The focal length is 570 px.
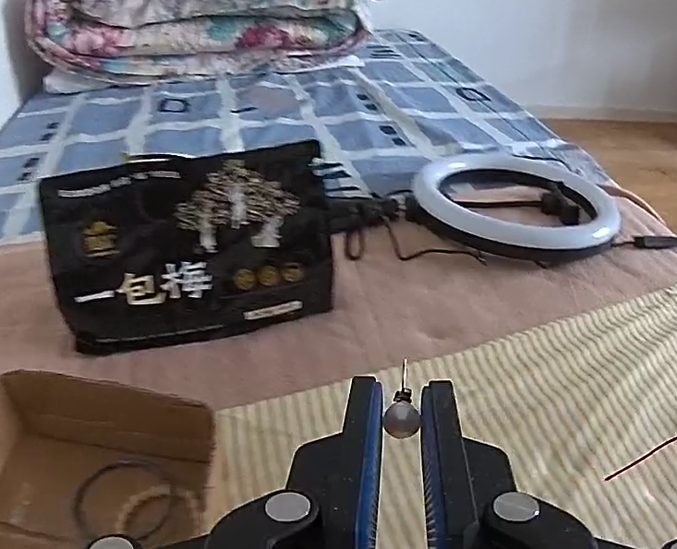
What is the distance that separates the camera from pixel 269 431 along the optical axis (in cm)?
39.4

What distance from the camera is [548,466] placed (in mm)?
370

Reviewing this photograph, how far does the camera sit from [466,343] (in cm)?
48.0

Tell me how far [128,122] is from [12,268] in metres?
0.447

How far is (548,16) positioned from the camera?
5.497 ft

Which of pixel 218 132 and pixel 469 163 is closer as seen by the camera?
pixel 469 163

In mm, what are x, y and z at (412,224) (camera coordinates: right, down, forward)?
(83, -56, 635)

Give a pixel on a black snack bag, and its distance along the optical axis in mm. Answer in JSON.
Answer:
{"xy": [192, 252], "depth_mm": 451}

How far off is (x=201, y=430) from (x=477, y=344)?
0.818 feet

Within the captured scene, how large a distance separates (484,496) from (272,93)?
1026 mm

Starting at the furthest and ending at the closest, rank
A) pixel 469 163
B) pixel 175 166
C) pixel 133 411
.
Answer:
pixel 469 163 > pixel 175 166 > pixel 133 411

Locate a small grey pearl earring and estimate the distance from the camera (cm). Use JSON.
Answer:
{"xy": [402, 418], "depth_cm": 11.9}

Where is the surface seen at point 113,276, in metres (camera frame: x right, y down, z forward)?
(-0.181, 0.003, 0.432)

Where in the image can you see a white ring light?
(515, 210)

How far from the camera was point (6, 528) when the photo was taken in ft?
0.985

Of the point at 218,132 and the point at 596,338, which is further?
the point at 218,132

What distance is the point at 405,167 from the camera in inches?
30.57

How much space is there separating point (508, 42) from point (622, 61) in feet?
1.677

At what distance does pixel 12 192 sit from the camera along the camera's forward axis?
2.350 ft

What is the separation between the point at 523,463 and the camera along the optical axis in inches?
14.67
